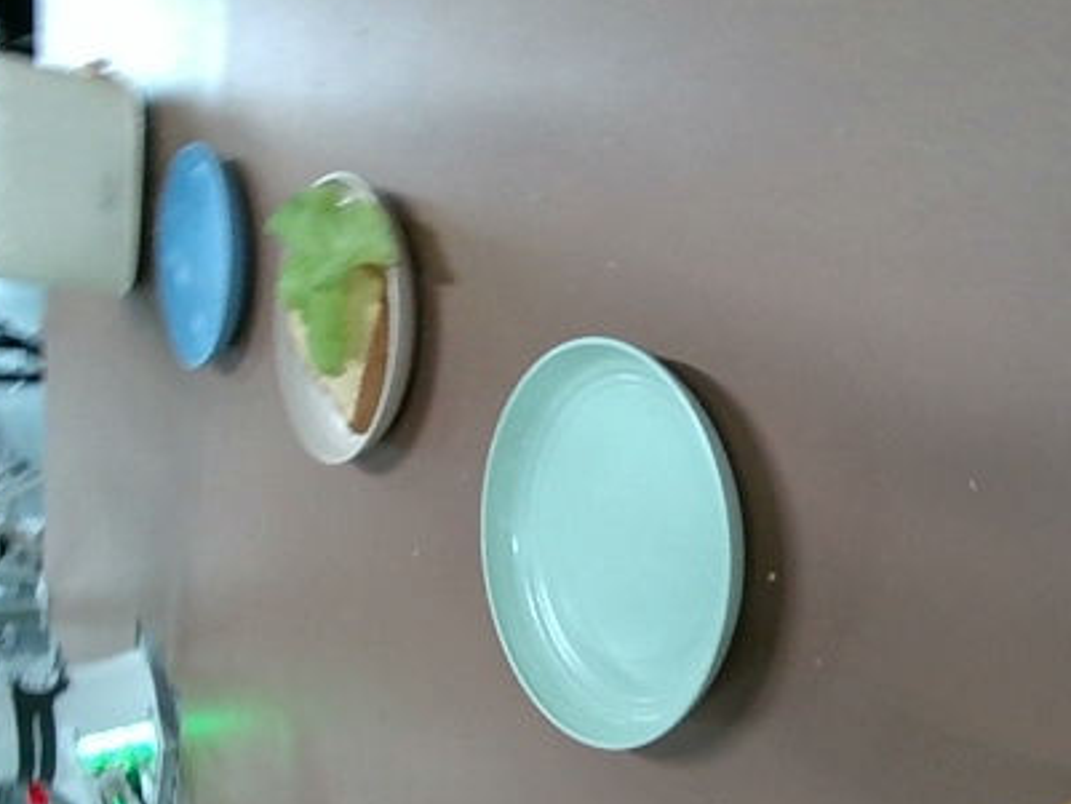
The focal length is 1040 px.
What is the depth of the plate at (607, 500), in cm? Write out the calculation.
True size ≈ 19.5 cm
Edges: (593, 337), (630, 747)
Apparent size = √((630 - 593)² + (747 - 337)²) = 412 px
Depth = focal length · true size / apparent size = 1040 · 19.5 / 412 = 49.2 cm
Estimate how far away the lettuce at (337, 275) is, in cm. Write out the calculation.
True size ≈ 11.3 cm
Edges: (324, 184), (350, 356)
Apparent size = √((350 - 324)² + (356 - 184)²) = 174 px
Depth = focal length · true size / apparent size = 1040 · 11.3 / 174 = 67.5 cm
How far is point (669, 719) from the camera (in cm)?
46.5
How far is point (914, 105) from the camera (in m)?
0.377
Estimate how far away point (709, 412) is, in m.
0.469
